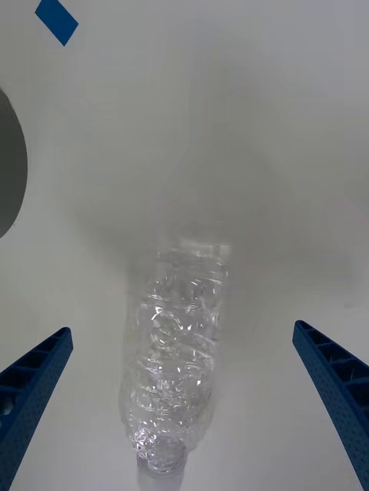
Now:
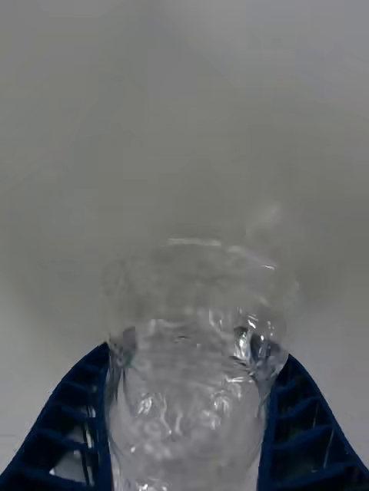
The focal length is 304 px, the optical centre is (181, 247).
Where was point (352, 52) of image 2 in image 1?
[266, 129]
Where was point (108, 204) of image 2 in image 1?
[133, 230]
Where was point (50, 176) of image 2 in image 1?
[101, 215]
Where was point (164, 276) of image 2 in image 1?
[166, 273]
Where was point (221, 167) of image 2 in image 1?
[196, 204]
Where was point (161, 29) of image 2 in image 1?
[156, 128]
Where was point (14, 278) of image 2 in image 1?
[82, 279]
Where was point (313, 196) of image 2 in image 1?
[254, 218]
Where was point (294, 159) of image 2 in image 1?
[239, 195]
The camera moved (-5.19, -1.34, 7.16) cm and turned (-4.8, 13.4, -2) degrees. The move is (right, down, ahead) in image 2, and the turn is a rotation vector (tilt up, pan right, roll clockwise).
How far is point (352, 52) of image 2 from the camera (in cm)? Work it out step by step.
Same point in image 1: (266, 129)
Lens distortion: too large to triangulate
Depth by eye ~ 11.1 cm
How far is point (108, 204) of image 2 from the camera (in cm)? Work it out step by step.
Same point in image 1: (133, 230)
Lens distortion: small
With the camera's turn undone = (133, 230) rotated by (4.8, -13.4, 2) degrees = (56, 199)
Parallax in x = 56 - 108 = -52 px
Pixels from centre = 56 - 181 = -125 px
Depth = (focal length * move right - pixels from centre * move ahead) / parallax = (304 * (-5.19) - (-125) * 7.16) / (-52) = (-1577.76 - (-895)) / (-52) = -682.76 / (-52) = 13.1 cm
